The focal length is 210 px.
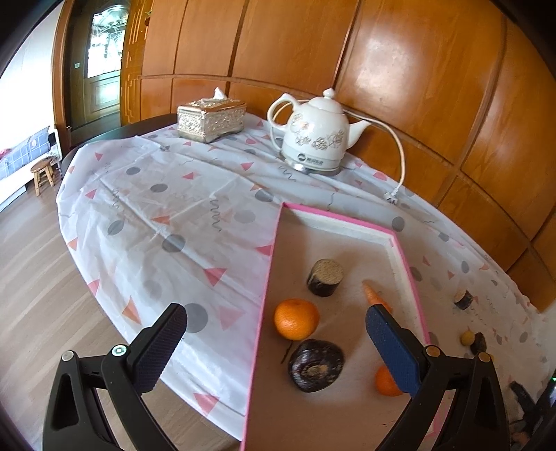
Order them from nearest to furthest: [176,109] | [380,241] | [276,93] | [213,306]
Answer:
[213,306] < [380,241] < [276,93] < [176,109]

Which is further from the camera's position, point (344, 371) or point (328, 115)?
point (328, 115)

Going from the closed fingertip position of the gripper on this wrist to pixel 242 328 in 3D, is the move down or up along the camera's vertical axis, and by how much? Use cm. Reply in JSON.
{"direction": "down", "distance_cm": 4.6}

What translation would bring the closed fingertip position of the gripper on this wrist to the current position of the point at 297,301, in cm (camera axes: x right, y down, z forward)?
(1.9, 1.8, 5.3)

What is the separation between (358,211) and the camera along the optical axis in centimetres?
36.9

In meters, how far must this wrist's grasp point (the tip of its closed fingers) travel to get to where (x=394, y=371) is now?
0.083

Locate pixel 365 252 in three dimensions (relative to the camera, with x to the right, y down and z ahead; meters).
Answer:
(0.130, 0.015, 0.295)

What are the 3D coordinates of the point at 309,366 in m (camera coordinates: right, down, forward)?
(0.026, 0.098, 0.147)

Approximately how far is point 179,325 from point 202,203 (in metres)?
0.243

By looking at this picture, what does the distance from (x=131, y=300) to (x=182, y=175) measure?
253mm

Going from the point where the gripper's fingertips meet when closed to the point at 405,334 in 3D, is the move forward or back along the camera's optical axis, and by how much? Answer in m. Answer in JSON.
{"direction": "back", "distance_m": 0.056}

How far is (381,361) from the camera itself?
7.10 inches

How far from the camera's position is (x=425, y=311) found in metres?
0.243

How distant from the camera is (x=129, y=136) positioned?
0.463 meters

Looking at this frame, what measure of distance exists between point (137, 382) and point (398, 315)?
0.889ft

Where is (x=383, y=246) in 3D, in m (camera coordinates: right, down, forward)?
(0.171, 0.008, 0.313)

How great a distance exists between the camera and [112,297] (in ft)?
0.612

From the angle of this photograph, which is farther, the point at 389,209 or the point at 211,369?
the point at 389,209

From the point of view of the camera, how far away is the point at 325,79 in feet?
1.455

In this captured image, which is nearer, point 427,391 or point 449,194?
point 427,391

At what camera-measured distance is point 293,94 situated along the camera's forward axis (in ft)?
1.695

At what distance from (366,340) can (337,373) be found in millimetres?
71

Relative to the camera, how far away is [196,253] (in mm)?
236

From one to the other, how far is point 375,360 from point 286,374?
9.7 cm

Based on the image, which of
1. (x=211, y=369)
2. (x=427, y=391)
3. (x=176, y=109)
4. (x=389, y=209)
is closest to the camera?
(x=427, y=391)

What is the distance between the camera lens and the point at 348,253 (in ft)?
0.942

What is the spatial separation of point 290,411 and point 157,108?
1270 millimetres
